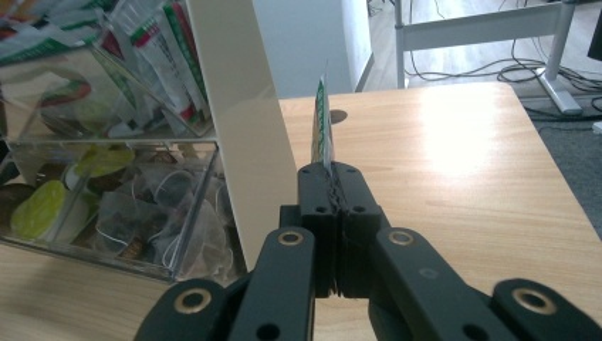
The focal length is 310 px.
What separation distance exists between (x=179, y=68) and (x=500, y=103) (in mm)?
404

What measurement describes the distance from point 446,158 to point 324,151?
26.4 centimetres

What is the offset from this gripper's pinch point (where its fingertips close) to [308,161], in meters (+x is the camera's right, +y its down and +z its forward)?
(0.002, -0.018, 0.285)

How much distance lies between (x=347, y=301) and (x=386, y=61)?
7.982ft

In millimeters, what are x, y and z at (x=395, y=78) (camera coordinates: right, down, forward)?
(642, -616, 2081)

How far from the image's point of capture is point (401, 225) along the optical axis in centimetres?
27.7

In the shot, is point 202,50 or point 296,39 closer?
point 202,50

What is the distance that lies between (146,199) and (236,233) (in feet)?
0.276

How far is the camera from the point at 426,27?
5.439 feet

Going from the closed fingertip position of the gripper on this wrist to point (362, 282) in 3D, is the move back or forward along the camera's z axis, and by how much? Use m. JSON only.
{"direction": "back", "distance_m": 0.031}

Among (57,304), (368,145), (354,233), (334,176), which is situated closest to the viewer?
(354,233)

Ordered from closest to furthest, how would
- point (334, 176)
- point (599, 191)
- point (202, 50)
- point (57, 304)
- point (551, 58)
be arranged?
1. point (334, 176)
2. point (202, 50)
3. point (57, 304)
4. point (599, 191)
5. point (551, 58)

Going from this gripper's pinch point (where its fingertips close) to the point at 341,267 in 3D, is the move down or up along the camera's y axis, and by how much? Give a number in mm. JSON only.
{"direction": "down", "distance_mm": 19}

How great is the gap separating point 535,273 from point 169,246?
262mm

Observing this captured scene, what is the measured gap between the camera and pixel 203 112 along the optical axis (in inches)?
7.97

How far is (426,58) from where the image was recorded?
7.364 ft

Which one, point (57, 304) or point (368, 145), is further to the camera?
point (368, 145)

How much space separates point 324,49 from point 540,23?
1076mm

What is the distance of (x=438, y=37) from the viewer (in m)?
1.668

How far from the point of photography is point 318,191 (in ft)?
0.303

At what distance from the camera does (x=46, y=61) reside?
0.570ft

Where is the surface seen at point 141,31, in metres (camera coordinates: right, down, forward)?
(-0.084, -0.073, 0.162)

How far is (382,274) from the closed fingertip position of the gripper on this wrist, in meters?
0.049

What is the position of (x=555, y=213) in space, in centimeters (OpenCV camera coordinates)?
(21.0, 3.6, 25.1)

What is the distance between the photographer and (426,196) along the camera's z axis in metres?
0.299

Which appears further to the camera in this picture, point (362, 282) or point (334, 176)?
point (334, 176)

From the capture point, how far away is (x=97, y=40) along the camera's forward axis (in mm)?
151
